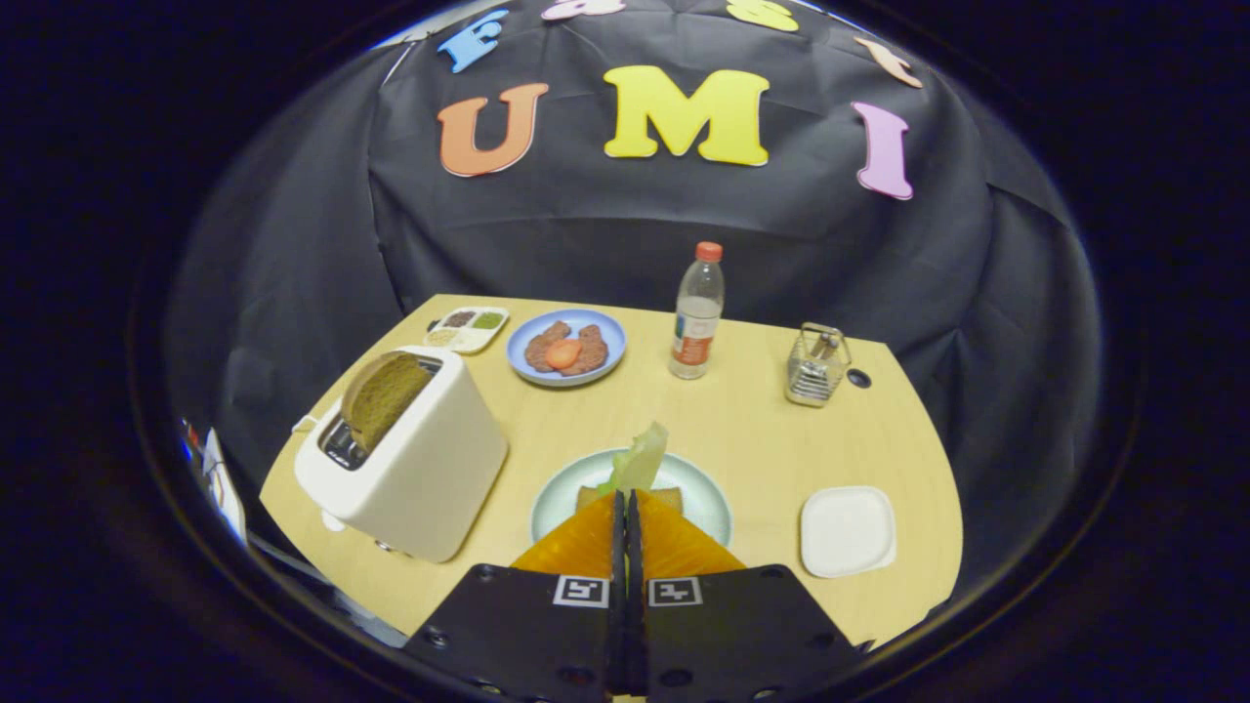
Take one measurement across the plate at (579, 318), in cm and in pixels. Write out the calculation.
Physical size ≈ 20.6 cm
Edges: (507, 347), (625, 347)
Apparent size = 625 − 507 = 118 px
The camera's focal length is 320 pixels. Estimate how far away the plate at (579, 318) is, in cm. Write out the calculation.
Depth = focal length × physical size ÷ apparent size = 320 × 20.6 ÷ 118 = 55.9 cm
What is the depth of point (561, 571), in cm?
7.1
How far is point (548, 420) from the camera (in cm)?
41.1
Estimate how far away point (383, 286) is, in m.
0.766
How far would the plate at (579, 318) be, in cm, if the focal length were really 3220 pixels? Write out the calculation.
Depth = focal length × physical size ÷ apparent size = 3220 × 20.6 ÷ 118 = 562.1 cm
